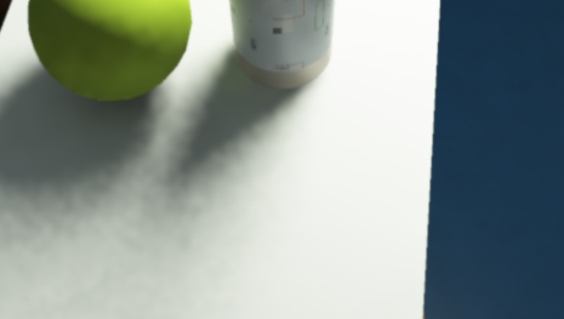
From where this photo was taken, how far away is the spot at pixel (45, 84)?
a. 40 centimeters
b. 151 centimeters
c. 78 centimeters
a
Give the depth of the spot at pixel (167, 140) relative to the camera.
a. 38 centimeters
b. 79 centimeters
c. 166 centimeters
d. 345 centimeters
a
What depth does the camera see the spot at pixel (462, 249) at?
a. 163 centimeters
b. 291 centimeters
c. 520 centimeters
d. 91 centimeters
a
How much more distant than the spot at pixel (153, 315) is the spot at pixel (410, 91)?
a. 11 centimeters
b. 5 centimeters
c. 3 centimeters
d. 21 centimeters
b
